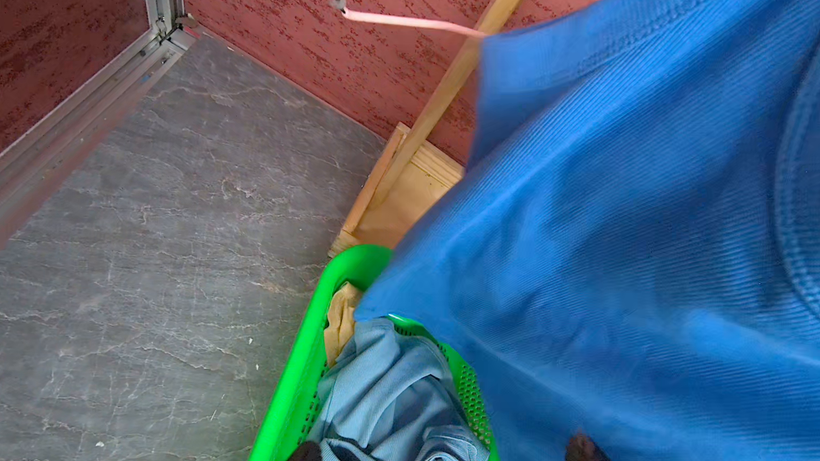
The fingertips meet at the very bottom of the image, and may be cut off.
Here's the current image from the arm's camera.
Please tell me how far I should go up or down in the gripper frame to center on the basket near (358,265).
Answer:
Down 121 mm
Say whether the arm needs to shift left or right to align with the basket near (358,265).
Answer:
Left
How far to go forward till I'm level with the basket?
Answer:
Approximately 315 mm
